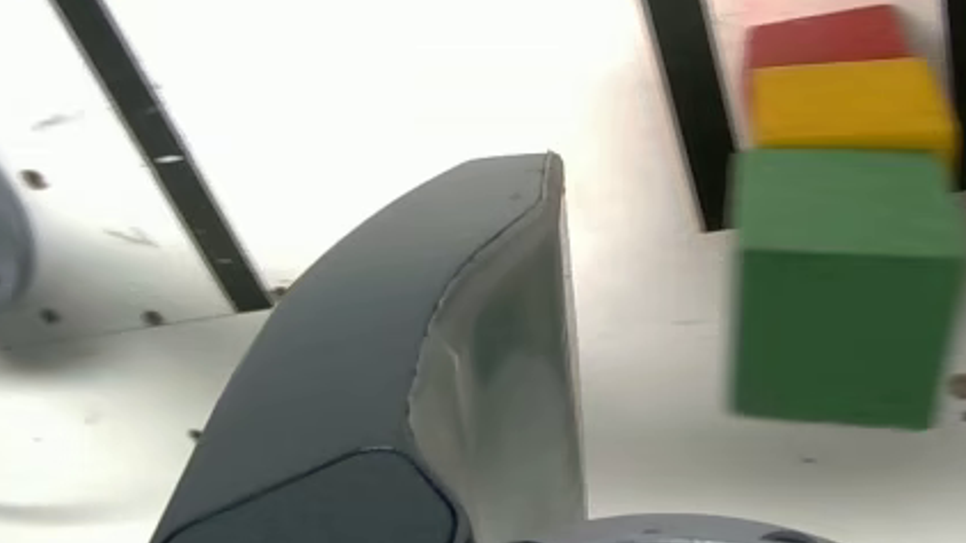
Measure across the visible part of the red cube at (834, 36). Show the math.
Actual size: about 4.1 cm
Edges: (745, 44), (904, 30)
Size in pixels = sqrt((904 - 745)^2 + (44 - 30)^2) = 160 px
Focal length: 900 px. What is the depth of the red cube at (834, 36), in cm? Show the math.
Distance = focal length * actual size / size in pixels = 900 * 4.1 / 160 = 23.1 cm
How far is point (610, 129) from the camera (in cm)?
28.2
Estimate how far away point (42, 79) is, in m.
0.313
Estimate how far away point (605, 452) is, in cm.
35.8
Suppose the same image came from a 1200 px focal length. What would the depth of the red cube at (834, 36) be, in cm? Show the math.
Distance = focal length * actual size / size in pixels = 1200 * 4.1 / 160 = 30.8 cm
